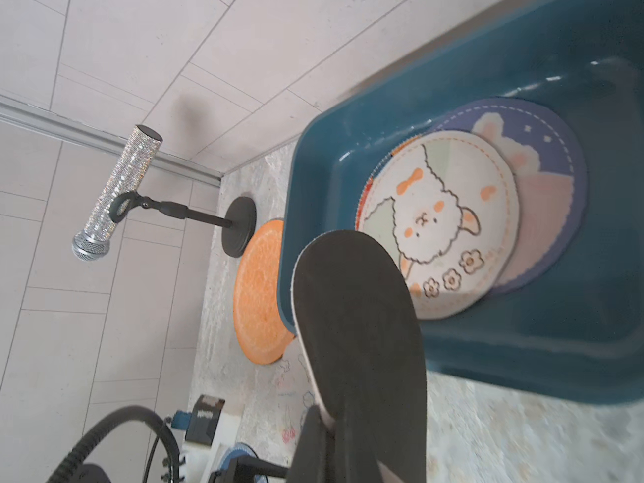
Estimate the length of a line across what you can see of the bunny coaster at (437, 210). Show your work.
Real size ≈ 17.3 cm
Edge pixels: (398, 148), (493, 284)
Size in the image = √((493 − 398)² + (284 − 148)²) = 166 px
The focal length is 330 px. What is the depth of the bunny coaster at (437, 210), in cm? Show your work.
Distance = focal length × real size ÷ size in the image = 330 × 17.3 ÷ 166 = 34.4 cm
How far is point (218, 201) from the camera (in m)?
0.79
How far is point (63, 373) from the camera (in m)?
0.64
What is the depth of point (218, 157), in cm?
75.2
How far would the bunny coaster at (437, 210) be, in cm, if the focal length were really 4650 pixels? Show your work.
Distance = focal length × real size ÷ size in the image = 4650 × 17.3 ÷ 166 = 484.6 cm
